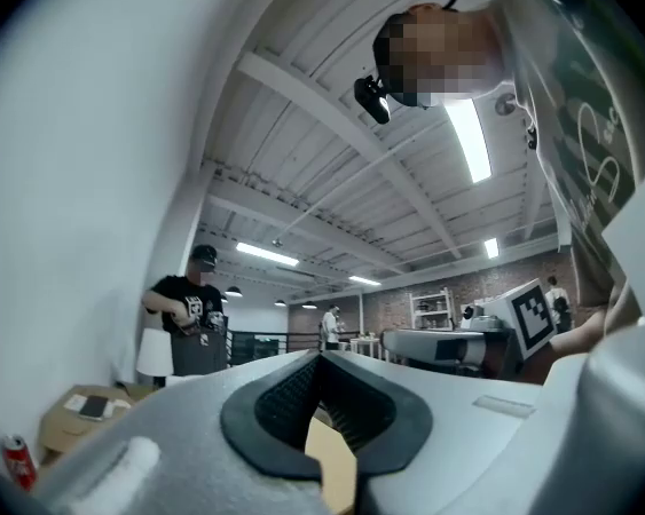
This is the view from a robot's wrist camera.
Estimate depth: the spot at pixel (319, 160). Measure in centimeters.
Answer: 177.2 cm
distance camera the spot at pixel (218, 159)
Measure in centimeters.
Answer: 164.6 cm
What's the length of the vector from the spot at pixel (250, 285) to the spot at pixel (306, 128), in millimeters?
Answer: 3926 mm
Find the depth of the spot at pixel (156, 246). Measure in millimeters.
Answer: 1087 mm
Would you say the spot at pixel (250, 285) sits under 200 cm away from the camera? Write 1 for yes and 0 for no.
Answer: 0
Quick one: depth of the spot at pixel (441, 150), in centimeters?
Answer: 141.4 cm
